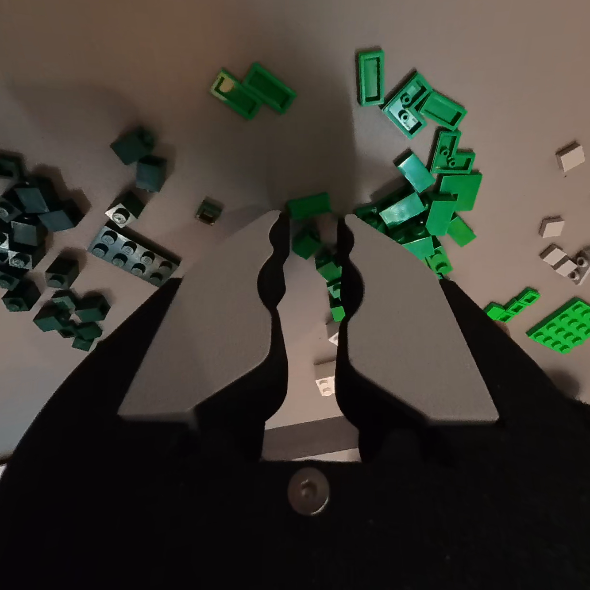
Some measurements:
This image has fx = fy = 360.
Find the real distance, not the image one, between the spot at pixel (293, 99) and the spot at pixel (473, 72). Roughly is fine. 6 cm
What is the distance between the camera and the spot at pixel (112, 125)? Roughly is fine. 11 cm
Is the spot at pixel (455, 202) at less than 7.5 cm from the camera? Nope
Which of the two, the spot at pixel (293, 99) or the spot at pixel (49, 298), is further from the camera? The spot at pixel (49, 298)
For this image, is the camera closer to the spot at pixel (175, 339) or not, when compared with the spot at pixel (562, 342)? Yep
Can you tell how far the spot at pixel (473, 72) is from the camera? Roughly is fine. 11 cm
